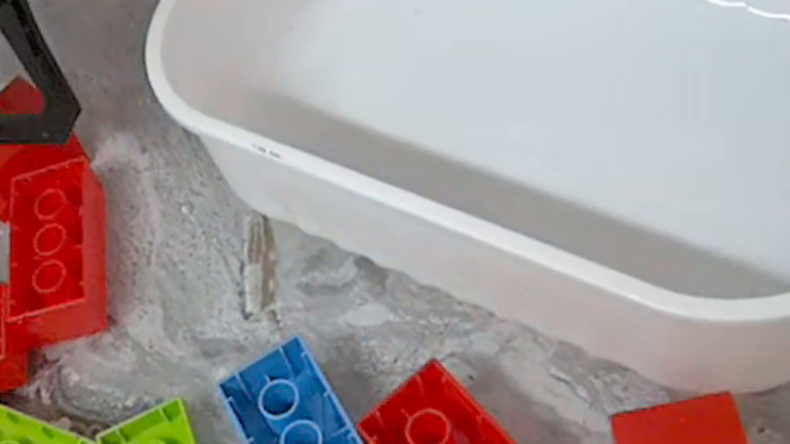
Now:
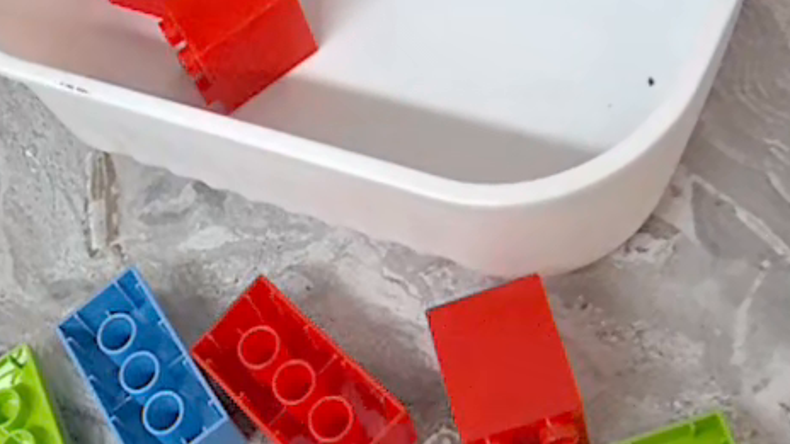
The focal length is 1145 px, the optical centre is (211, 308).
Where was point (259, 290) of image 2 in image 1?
[430, 373]
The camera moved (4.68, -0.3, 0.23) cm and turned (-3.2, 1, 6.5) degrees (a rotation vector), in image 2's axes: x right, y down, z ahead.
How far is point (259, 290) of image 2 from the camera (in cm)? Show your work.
In image 1: (430, 373)
Lens distortion: small
With the camera's turn undone = (430, 373) rotated by (3.2, -1, -6.5) degrees = (411, 285)
Parallax in x = 411 - 259 = 152 px
Pixels from centre = 411 - 211 = 200 px
Depth = (focal length * move right - pixels from centre * move ahead) / parallax = (1145 * 4.68 - 200 * 0.23) / 152 = (5358.6 - 46) / 152 = 5312.6 / 152 = 35.0 cm
